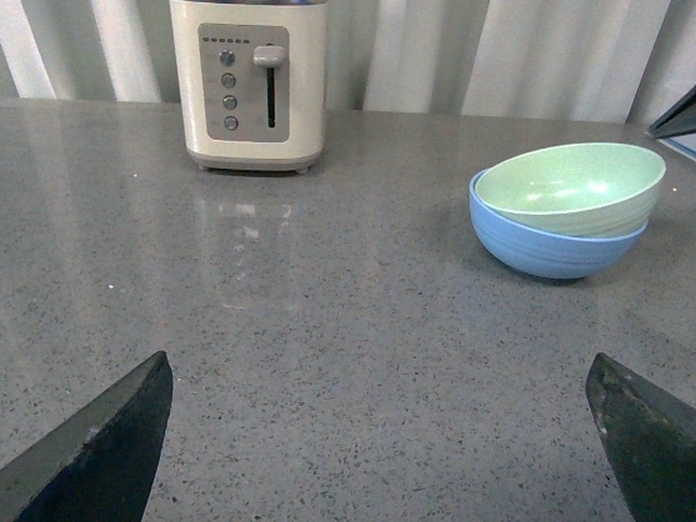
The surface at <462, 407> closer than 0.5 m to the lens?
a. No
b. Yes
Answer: b
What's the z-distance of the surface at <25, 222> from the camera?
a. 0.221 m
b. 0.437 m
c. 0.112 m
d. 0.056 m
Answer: b
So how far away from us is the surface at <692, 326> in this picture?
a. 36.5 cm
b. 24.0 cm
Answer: a
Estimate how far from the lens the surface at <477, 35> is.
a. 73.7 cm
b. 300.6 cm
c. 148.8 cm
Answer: a
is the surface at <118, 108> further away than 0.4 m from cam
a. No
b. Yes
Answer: b
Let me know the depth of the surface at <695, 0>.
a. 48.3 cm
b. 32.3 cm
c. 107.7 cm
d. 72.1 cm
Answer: d
